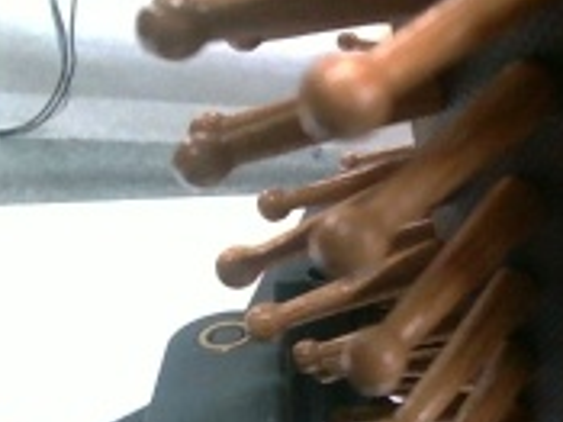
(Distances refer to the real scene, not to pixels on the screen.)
The distance separating pixel (152, 95) and pixel (94, 249) is roughly 146 cm.
The depth of pixel (194, 227) is 37 cm.
In this image, pixel (168, 82) is behind pixel (94, 249) by roughly 146 cm.
The distance from the camera to pixel (72, 49) is 155 cm.
The Euclidean distance from pixel (168, 82) to pixel (72, 49) measures 29 cm.
